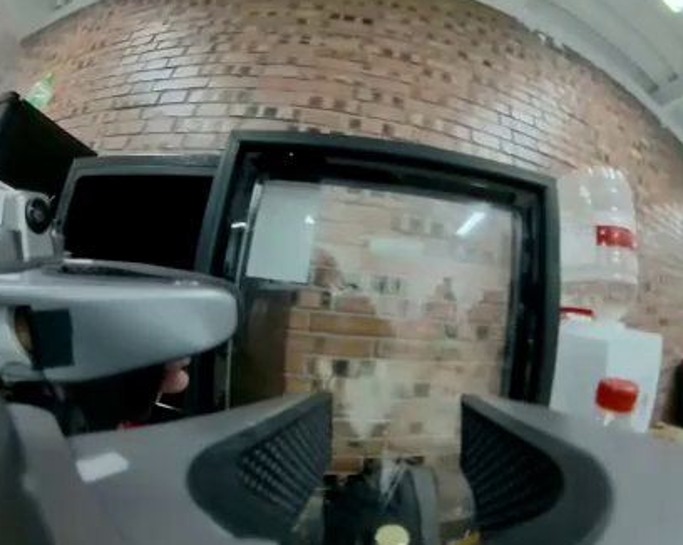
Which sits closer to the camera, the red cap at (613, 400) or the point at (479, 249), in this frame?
the red cap at (613, 400)

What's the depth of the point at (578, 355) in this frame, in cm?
roughly 39.8 cm

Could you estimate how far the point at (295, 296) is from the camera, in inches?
roughly 10.4 in

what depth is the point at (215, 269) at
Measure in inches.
roughly 9.5 in

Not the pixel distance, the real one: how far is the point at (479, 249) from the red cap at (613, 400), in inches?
roughly 7.5 in

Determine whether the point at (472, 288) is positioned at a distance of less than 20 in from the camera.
yes

